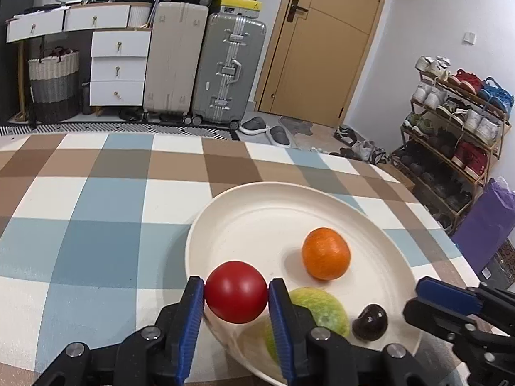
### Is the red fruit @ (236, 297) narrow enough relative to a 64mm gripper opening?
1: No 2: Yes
2

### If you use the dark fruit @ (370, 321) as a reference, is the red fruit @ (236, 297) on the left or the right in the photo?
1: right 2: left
2

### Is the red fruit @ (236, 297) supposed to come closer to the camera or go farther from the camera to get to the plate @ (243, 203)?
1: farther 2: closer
1

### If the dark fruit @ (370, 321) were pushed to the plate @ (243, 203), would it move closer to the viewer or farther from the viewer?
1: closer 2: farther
2

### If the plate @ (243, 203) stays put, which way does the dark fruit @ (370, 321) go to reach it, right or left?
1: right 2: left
2

